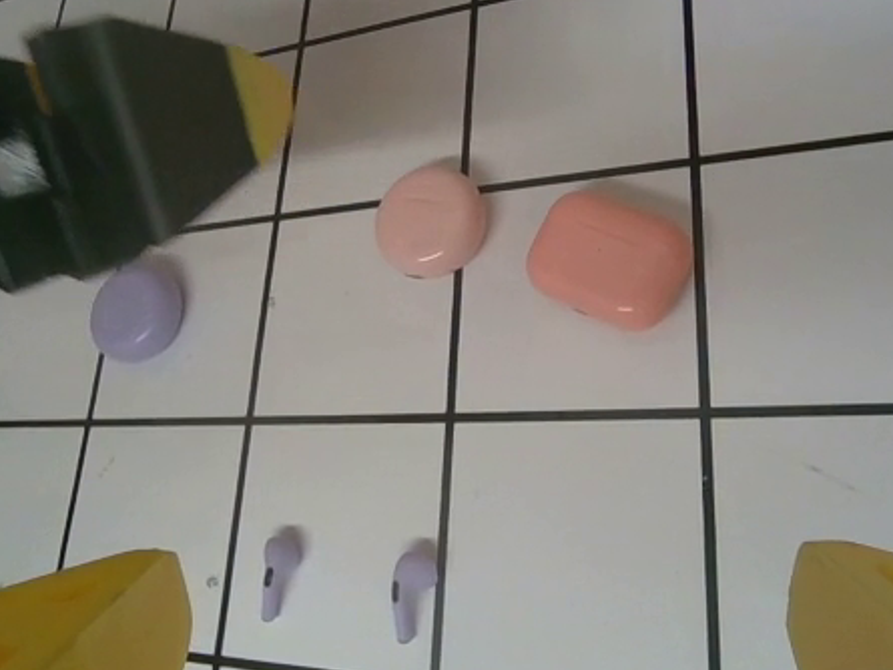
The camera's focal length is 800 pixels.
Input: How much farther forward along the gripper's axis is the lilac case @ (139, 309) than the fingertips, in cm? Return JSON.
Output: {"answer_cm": 27.1}
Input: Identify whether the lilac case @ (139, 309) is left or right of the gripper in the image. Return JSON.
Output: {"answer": "left"}
